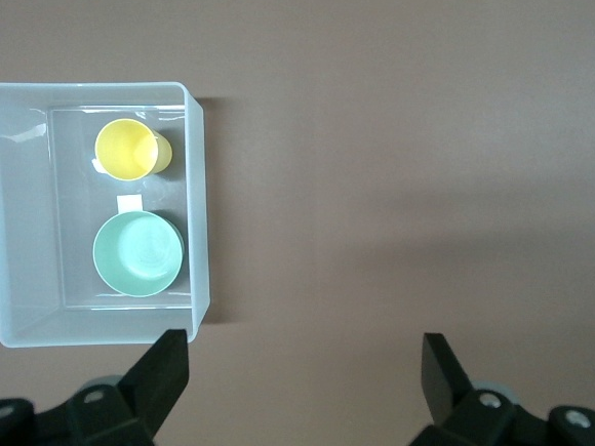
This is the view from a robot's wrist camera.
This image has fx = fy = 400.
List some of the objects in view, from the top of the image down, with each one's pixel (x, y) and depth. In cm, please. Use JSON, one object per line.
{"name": "yellow cup", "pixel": [126, 149], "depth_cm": 53.5}
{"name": "clear plastic bin", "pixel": [54, 196], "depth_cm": 57.1}
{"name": "mint green bowl", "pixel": [136, 253], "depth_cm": 56.8}

